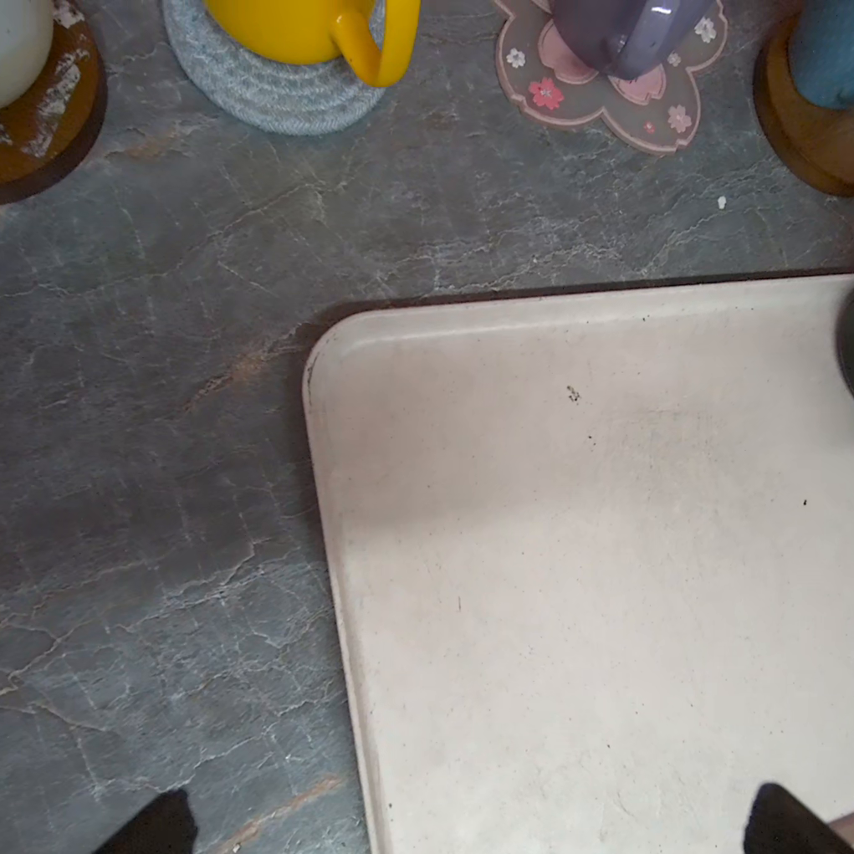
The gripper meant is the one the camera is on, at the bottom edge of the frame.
Self-check: in my camera frame, up or down to aim at the grey woven round? Reply in plain English.
Answer: In the camera picture, the jaws need to travel toward the grey woven round by going up.
